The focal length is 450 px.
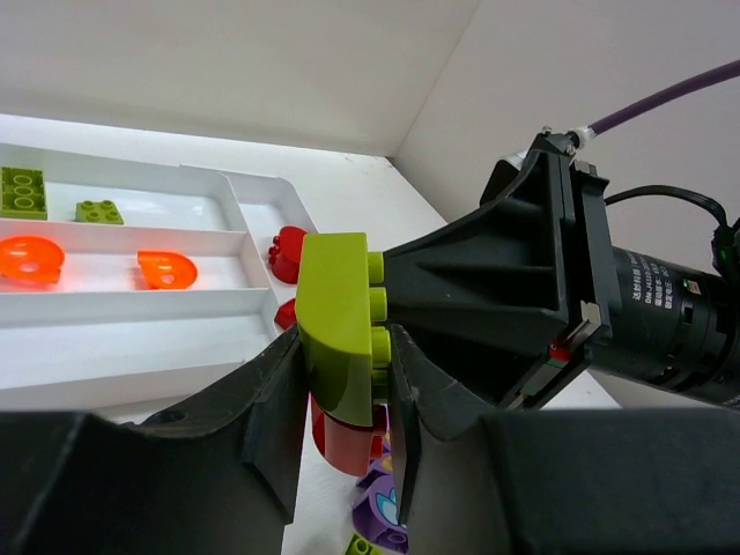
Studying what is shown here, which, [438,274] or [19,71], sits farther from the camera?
[19,71]

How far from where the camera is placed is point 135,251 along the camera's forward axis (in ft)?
1.37

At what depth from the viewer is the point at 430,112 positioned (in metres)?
0.85

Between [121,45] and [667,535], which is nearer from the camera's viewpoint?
[667,535]

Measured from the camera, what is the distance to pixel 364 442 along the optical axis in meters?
0.14

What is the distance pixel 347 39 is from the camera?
67.1 centimetres

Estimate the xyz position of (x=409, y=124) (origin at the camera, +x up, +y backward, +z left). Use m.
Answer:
(0.311, -0.878, -0.073)

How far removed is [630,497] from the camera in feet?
0.10

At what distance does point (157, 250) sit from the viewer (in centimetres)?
42.7

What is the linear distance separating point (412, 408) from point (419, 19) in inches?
30.50

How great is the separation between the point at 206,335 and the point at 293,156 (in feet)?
1.32

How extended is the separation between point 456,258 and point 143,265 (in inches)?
12.36

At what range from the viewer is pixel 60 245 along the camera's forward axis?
380mm

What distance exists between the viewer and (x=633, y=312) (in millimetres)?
181

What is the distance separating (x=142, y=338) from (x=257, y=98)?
437 mm

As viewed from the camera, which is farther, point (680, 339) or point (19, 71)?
point (19, 71)

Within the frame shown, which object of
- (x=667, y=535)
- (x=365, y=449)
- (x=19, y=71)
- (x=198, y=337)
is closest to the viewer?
(x=667, y=535)

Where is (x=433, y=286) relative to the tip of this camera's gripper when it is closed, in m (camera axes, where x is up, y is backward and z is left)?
(0.015, -0.017, -0.028)

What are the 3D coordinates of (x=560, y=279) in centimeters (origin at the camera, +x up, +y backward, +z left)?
(0.2, -15.8, -6.6)

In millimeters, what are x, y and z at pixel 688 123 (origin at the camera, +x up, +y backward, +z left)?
(201, -559, -395)

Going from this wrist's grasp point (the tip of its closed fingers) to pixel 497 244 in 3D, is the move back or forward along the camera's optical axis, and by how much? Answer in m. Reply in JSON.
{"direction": "forward", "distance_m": 0.034}

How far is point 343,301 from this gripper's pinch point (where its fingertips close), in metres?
0.03

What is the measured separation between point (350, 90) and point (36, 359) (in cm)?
60.3

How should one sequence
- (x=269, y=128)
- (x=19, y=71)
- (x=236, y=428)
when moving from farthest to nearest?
1. (x=269, y=128)
2. (x=19, y=71)
3. (x=236, y=428)

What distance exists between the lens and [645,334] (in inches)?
7.15

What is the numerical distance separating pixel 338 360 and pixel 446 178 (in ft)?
2.53

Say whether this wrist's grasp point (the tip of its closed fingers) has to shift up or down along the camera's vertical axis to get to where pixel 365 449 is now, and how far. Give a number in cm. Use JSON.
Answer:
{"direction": "down", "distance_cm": 3.4}
